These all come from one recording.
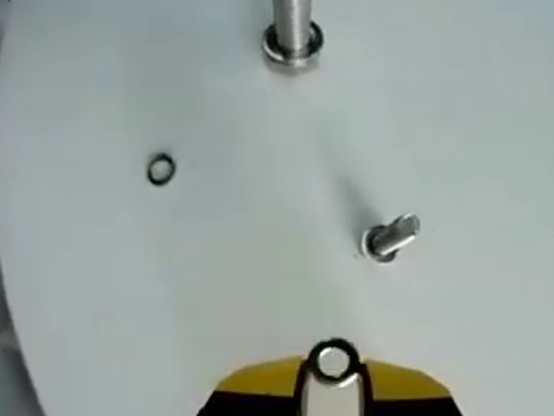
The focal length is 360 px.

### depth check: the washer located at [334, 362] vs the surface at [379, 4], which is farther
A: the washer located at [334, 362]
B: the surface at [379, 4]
B

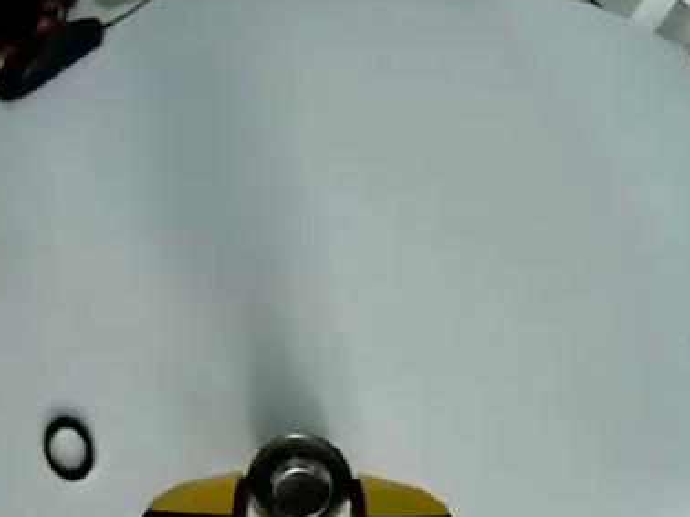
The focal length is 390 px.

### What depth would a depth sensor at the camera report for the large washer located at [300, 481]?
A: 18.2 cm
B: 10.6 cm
B

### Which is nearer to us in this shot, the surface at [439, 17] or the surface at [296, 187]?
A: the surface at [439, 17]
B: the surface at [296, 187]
B

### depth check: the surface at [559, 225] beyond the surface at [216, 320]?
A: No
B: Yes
B

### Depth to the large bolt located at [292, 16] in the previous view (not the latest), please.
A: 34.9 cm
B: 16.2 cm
B

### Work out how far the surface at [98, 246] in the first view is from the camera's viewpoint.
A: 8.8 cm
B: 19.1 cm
B

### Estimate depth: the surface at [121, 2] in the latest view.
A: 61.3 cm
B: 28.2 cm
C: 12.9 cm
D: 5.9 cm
B

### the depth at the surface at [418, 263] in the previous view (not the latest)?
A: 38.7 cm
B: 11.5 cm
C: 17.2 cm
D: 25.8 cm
C

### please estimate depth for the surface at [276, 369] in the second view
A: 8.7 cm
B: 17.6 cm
B

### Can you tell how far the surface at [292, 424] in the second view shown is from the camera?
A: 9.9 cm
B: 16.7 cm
B

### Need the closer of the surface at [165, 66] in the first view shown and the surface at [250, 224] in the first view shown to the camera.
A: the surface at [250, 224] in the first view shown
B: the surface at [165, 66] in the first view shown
A

